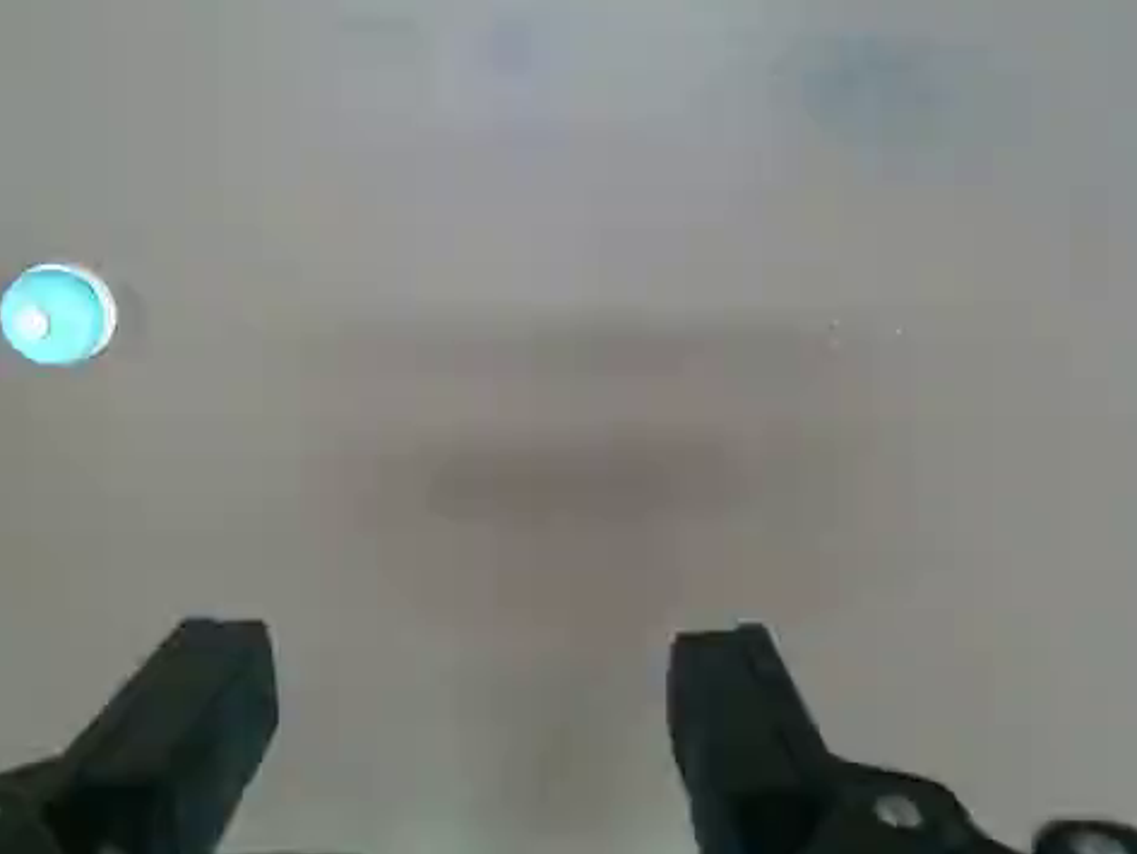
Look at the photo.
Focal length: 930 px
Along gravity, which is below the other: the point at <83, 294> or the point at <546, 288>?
The point at <546, 288>.
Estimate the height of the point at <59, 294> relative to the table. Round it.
About 1in.
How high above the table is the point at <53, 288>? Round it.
About 1in.
